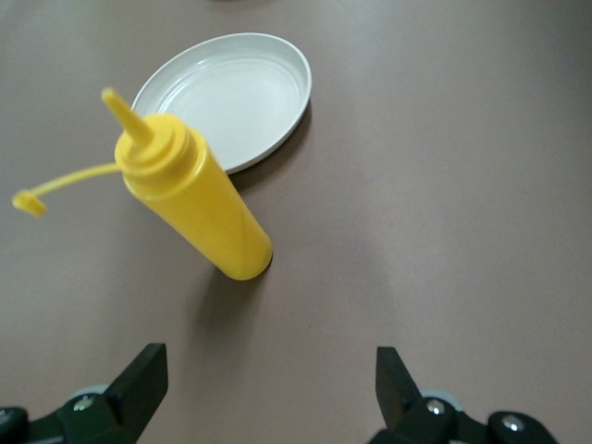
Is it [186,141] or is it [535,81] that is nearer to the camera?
[186,141]

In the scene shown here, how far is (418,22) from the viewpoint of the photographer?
0.394m

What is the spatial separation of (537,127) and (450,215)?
115 millimetres

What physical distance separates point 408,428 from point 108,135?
434 mm

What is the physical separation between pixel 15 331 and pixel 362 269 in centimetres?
30.7

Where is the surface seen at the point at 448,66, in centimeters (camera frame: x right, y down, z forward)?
(14.9, -15.7, 35.5)

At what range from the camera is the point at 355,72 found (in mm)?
377

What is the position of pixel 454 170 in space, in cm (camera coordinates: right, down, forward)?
(13.0, -4.4, 29.7)

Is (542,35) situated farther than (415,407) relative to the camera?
Yes

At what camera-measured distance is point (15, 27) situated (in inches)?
23.17

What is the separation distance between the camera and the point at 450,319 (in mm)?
244

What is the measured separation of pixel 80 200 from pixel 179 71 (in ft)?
0.594

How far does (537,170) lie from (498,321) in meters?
0.130

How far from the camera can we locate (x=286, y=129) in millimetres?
343

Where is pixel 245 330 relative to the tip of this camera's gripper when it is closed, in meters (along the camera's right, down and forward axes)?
(-0.029, 0.021, 0.105)

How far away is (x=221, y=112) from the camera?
1.252ft

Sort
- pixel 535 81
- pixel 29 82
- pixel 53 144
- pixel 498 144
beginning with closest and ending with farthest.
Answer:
pixel 498 144 < pixel 535 81 < pixel 53 144 < pixel 29 82

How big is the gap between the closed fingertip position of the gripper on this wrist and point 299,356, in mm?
95

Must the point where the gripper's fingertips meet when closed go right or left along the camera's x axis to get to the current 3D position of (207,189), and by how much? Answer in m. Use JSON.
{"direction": "left", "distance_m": 0.037}

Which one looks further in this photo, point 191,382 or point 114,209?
point 114,209

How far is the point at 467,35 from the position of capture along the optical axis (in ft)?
1.212

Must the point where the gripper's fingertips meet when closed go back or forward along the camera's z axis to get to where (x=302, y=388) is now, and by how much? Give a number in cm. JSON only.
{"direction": "forward", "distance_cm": 7.7}

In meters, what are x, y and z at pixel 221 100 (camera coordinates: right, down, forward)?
(-0.084, -0.135, 0.391)

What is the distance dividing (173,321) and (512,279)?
255mm

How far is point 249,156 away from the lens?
33.8 centimetres

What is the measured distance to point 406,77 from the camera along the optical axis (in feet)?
1.176

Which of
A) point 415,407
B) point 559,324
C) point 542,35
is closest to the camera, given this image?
point 415,407
